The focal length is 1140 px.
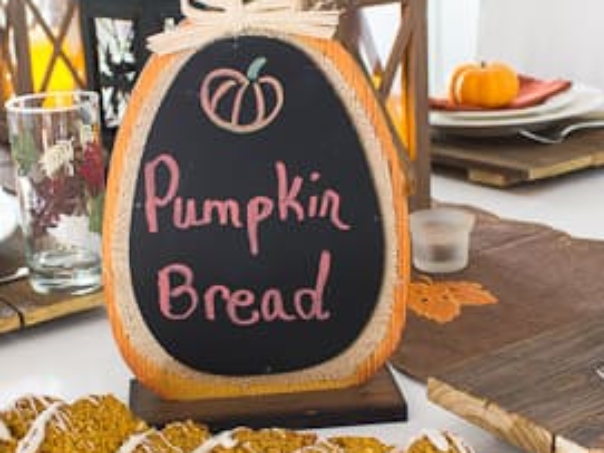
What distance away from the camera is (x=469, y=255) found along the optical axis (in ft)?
3.53

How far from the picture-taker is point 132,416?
2.29ft

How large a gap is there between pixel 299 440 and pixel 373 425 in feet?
0.40

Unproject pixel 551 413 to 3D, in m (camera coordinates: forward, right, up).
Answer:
(0.69, 0.15, -0.11)

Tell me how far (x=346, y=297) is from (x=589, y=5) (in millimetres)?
1249

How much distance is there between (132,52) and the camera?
4.24ft

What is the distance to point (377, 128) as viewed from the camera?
0.77 meters

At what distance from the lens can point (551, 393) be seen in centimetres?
71

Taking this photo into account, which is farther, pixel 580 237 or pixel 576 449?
pixel 580 237

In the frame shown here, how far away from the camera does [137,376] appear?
2.59 feet

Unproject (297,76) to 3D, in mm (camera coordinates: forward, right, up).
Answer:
(756, -3, 99)

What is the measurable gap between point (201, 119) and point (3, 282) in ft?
1.17

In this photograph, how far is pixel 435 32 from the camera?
3.52 m

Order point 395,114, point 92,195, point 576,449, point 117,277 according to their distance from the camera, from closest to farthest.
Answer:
1. point 576,449
2. point 117,277
3. point 92,195
4. point 395,114

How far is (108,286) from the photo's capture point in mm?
776

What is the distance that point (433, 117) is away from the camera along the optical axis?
1455mm

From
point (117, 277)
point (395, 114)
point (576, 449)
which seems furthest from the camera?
point (395, 114)

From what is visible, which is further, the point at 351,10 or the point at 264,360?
the point at 351,10

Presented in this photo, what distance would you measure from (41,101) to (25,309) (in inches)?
7.3

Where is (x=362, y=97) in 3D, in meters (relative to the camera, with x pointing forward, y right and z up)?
(0.76, 0.04, 0.09)

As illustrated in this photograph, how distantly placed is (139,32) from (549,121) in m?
0.53

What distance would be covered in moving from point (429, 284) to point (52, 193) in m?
0.34
